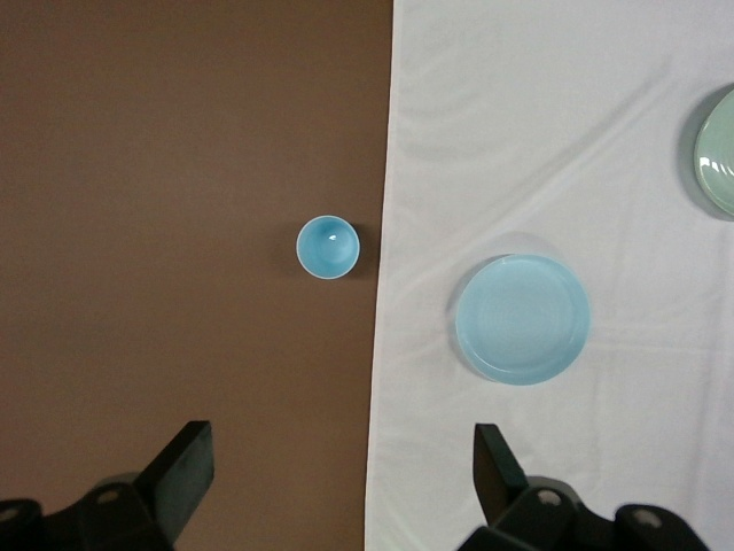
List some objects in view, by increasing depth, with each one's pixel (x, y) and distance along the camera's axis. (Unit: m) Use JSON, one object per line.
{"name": "white tablecloth", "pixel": [564, 130], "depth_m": 0.594}
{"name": "small blue bowl", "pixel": [327, 247], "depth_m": 0.610}
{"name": "light blue plate", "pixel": [522, 319], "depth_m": 0.620}

